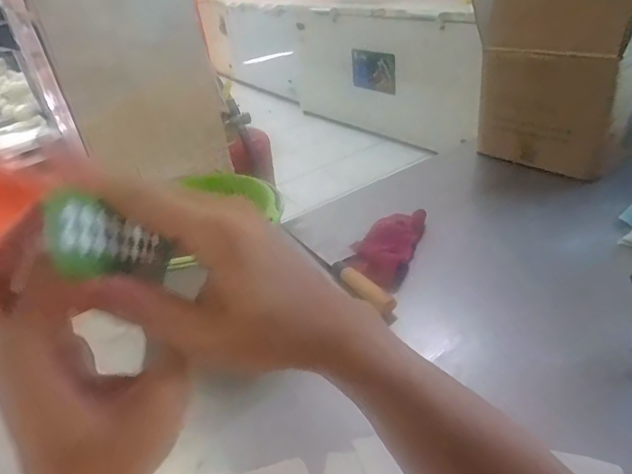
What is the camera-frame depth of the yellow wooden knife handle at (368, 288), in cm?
65.4
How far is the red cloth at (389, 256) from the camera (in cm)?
73.8
